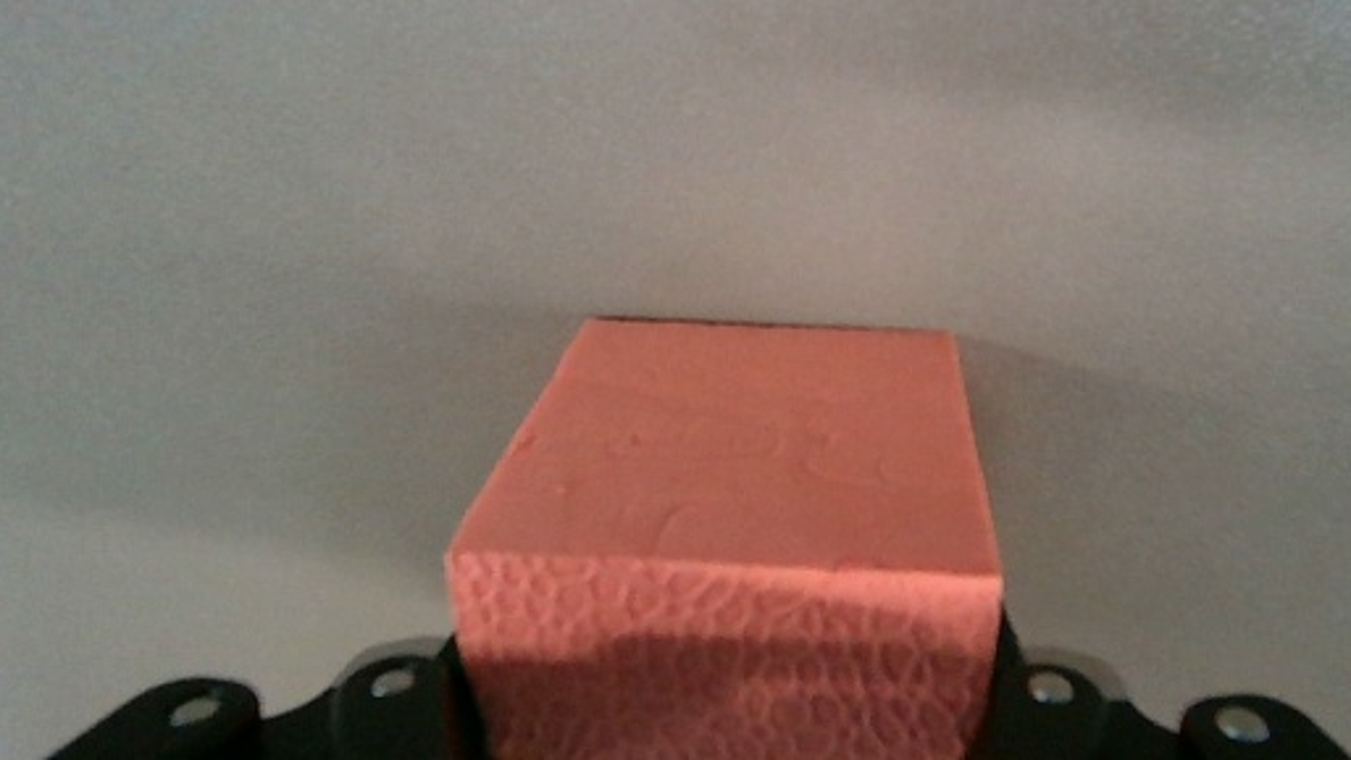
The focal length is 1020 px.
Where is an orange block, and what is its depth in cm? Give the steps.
Location: (721, 566)
Endpoints: (450, 587), (1000, 587)
Size in pixels = 1000 - 450 = 550 px
Real size: about 5.9 cm
Distance from the camera = focal length * real size / size in pixels = 1020 * 5.9 / 550 = 10.9 cm
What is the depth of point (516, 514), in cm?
11.5
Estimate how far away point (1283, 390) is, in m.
0.162
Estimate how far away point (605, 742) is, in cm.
11.6
